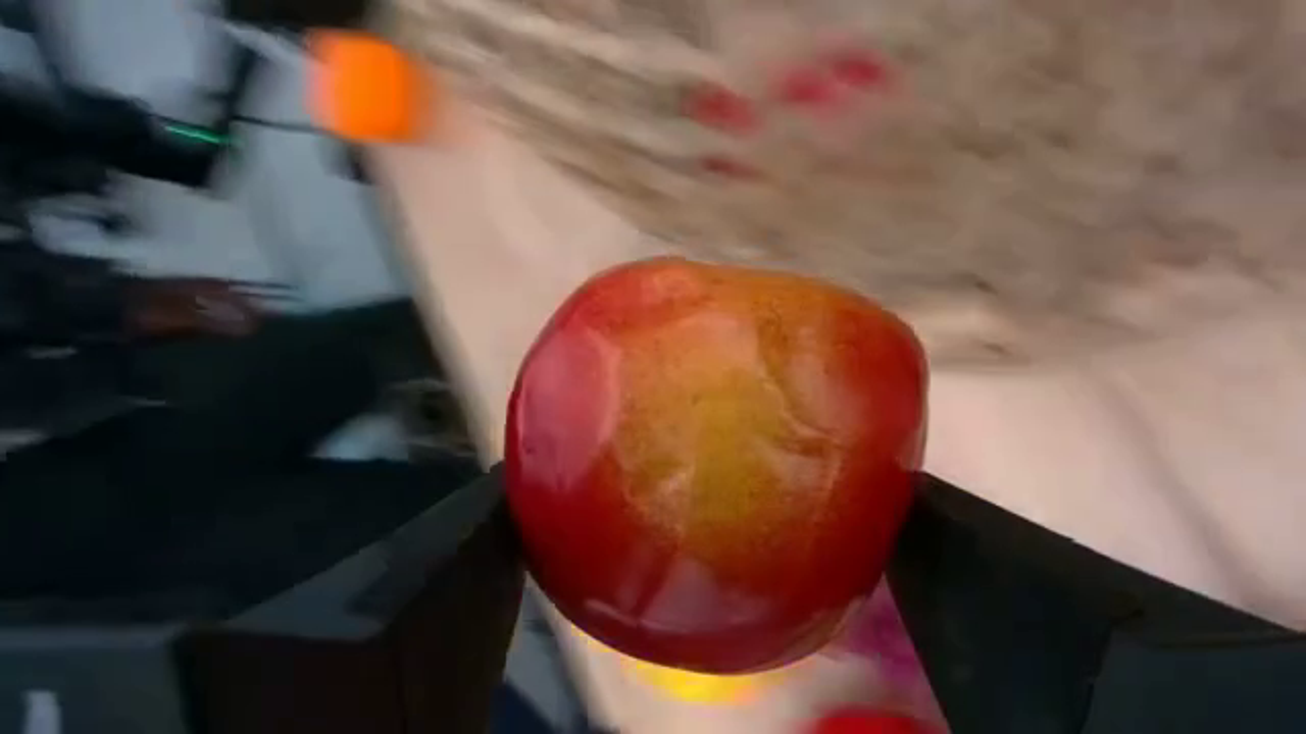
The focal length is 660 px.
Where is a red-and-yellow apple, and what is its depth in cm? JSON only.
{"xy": [715, 459], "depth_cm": 7.9}
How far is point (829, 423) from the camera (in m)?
0.080
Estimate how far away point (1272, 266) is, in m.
0.197
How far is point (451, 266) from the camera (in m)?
0.489
